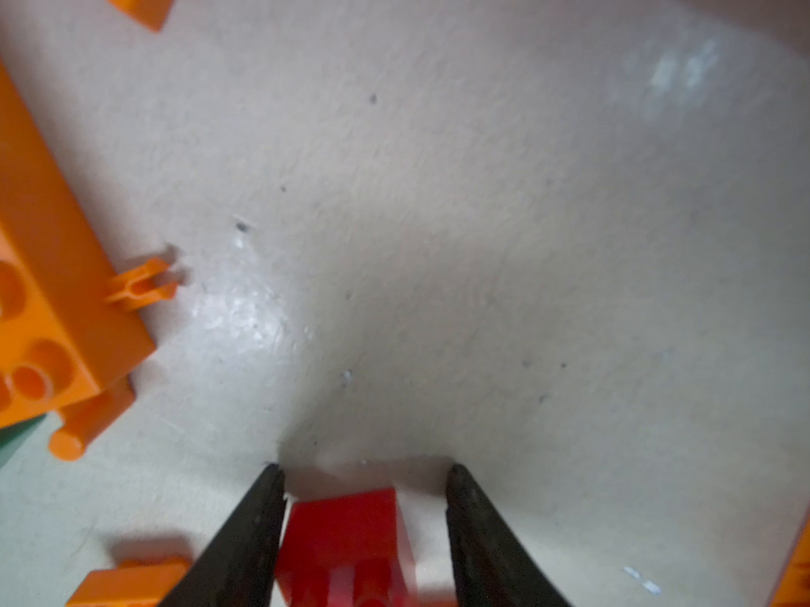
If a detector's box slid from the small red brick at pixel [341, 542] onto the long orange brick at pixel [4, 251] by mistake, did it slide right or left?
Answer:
Left
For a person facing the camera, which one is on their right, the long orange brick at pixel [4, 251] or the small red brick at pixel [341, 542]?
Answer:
The long orange brick
